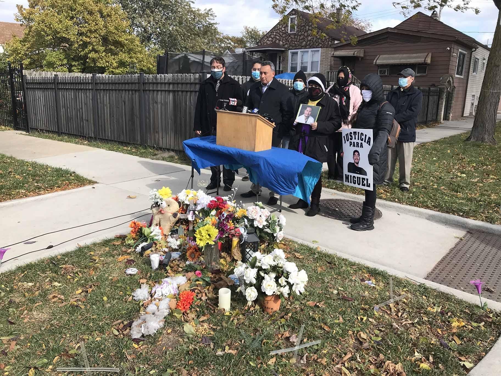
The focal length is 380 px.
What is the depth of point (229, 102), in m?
5.762
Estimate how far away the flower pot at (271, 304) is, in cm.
301.8
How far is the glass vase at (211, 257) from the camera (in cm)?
364.1
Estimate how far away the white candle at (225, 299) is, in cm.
302.0
